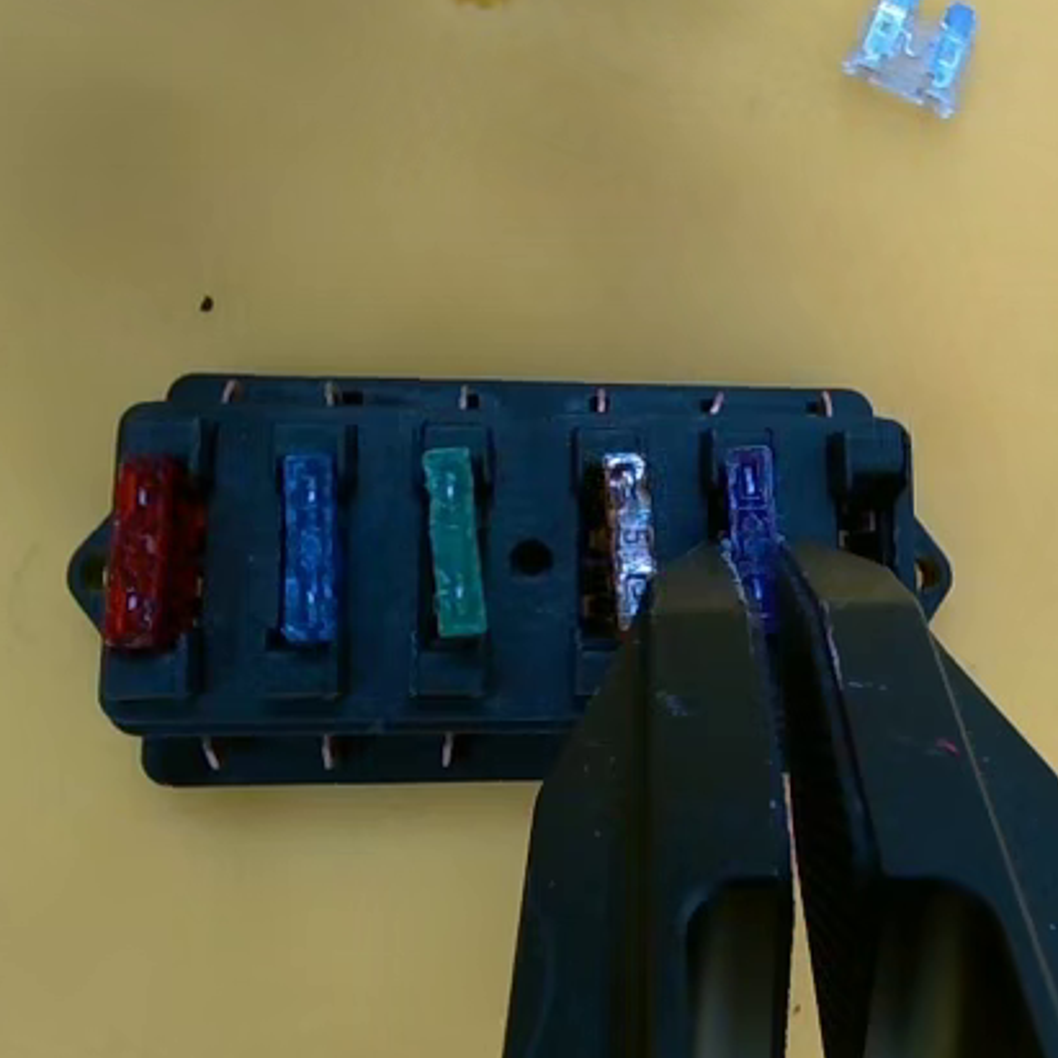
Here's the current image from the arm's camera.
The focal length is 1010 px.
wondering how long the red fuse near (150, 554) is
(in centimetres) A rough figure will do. 2
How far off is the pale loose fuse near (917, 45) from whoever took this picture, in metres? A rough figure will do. 0.16
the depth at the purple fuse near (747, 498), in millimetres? 115
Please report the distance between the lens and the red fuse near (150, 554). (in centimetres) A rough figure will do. 10
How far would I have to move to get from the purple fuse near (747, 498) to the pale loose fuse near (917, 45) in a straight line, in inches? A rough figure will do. 3
